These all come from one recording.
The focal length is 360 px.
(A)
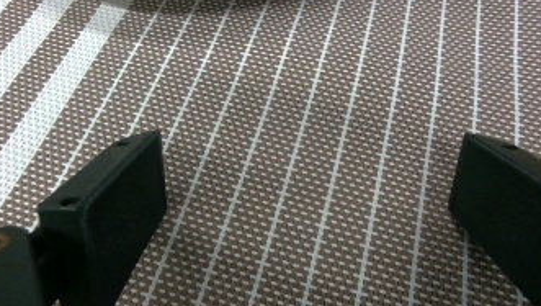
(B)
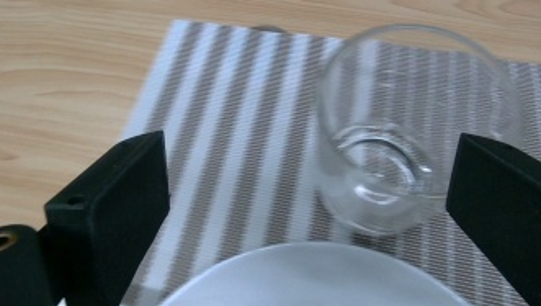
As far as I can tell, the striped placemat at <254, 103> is 0.230 m from the camera.
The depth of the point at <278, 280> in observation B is 0.170 m.
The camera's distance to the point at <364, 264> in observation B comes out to 0.157 m.
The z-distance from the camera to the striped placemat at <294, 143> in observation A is 0.105 m.
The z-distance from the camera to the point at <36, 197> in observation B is 0.215 m.
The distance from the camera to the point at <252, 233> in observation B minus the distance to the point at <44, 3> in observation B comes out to -0.091 m.
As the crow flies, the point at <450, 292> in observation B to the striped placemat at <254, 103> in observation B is 0.148 m.
